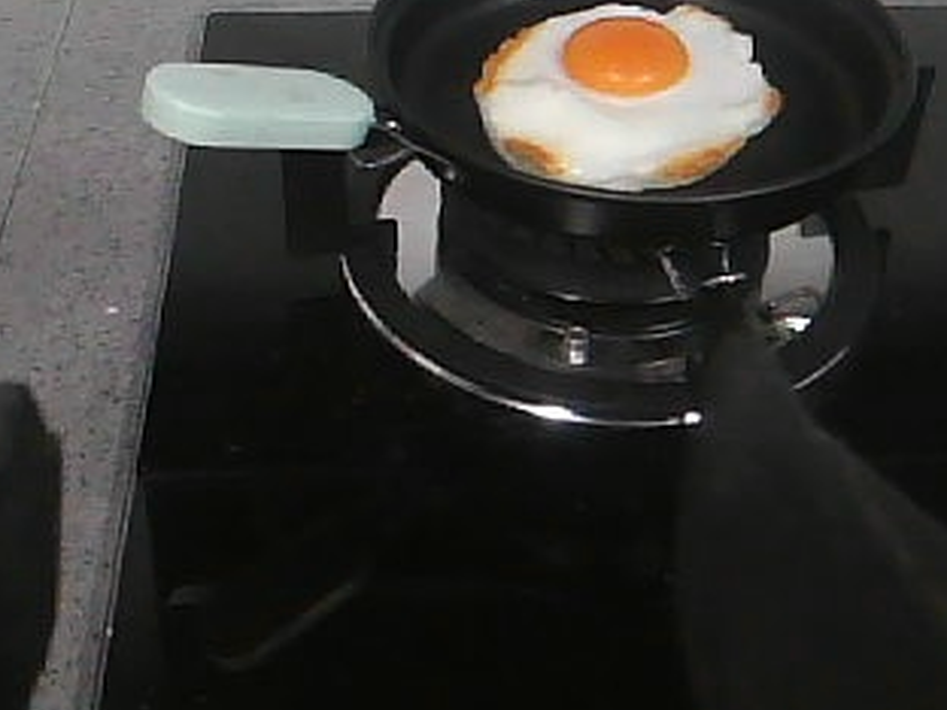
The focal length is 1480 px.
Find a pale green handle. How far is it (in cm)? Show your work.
Location: (213, 104)
Endpoints: (144, 103), (371, 110)
Size in pixels = √((371 - 144)² + (110 - 103)²) = 227 px
Actual size ≈ 6.2 cm
Distance = focal length · actual size / size in pixels = 1480 · 6.2 / 227 = 40.4 cm
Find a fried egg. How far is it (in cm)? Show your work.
Location: (614, 95)
Endpoints: (478, 97), (781, 97)
Size in pixels = 781 - 478 = 303 px
Actual size ≈ 9.3 cm
Distance = focal length · actual size / size in pixels = 1480 · 9.3 / 303 = 45.4 cm
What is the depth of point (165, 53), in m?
0.619
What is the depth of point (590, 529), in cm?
40.7
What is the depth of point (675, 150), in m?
0.434
